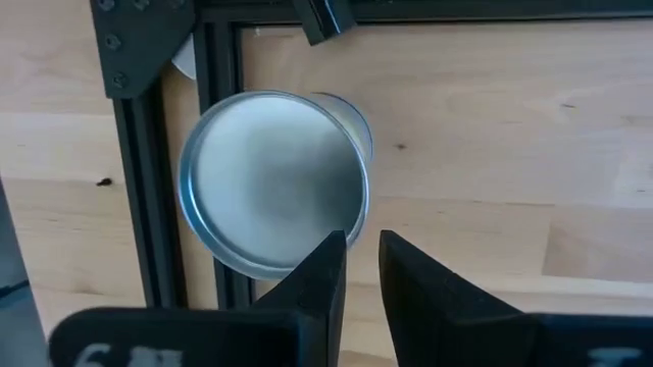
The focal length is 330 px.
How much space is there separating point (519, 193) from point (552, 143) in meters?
0.033

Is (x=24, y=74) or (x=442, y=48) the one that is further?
(x=24, y=74)

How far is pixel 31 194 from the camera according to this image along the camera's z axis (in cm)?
24.5

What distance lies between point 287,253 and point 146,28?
0.147 meters

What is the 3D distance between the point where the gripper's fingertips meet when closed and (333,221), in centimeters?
2.0

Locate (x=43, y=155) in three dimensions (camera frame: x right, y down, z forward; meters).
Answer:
(-0.206, -0.023, 0.235)

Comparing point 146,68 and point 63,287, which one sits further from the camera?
point 63,287

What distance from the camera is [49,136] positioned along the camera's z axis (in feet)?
0.754

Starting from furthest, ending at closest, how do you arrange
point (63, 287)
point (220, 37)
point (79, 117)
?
point (63, 287)
point (79, 117)
point (220, 37)

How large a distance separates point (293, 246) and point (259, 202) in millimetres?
21

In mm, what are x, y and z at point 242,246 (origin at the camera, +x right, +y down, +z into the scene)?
(-34, 23, 129)

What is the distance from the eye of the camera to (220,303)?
227 millimetres

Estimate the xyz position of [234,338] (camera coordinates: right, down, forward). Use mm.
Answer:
(-10, 17, 36)

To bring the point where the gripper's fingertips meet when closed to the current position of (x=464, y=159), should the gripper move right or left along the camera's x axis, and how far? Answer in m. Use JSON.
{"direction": "right", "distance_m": 0.070}

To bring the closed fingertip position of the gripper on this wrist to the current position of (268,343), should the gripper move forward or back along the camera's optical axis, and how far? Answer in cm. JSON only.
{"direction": "back", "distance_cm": 7.4}

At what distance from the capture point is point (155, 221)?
0.709 ft

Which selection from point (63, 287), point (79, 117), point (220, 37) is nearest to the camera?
point (220, 37)

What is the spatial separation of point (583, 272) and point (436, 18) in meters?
0.178

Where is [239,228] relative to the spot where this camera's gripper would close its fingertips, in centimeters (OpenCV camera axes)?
(-4.5, -0.3, 2.0)

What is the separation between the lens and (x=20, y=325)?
1406 mm

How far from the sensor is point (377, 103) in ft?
0.637

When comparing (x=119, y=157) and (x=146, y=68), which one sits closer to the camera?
(x=146, y=68)

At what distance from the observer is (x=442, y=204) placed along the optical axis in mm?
205

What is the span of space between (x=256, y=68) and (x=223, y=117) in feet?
0.306

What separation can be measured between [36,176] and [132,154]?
10.0 centimetres

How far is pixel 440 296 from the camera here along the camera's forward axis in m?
0.063

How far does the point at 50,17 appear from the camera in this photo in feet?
0.680
